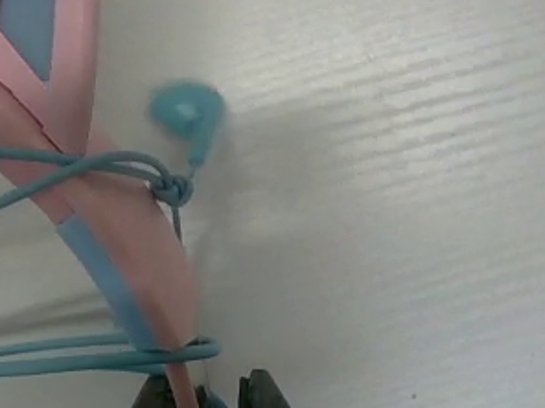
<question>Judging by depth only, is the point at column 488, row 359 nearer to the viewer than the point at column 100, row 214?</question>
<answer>Nope.</answer>
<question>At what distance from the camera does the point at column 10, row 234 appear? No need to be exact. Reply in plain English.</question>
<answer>Looks like 19 cm.</answer>
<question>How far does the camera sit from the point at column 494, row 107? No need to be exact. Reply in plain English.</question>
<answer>18 cm.</answer>
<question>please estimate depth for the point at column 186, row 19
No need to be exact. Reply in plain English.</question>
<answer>It's roughly 18 cm from the lens.</answer>
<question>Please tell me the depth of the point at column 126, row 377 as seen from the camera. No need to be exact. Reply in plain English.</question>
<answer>Approximately 19 cm.</answer>
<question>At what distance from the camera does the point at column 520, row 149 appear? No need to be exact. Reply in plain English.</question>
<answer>Roughly 18 cm.</answer>
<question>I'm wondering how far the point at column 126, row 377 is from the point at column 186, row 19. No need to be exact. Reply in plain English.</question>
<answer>They're about 9 cm apart.</answer>
